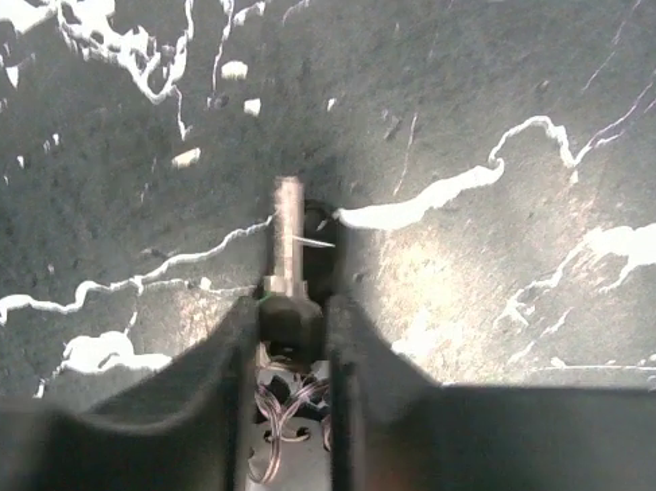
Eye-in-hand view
The spot at pixel x=59, y=335 — depth? -> 15.6cm
Could you work out the distance between the spot at pixel x=73, y=249 and the spot at pixel x=123, y=385? -> 4.3cm
Estimate the camera's range to the spot at pixel x=73, y=249. -> 15.5cm
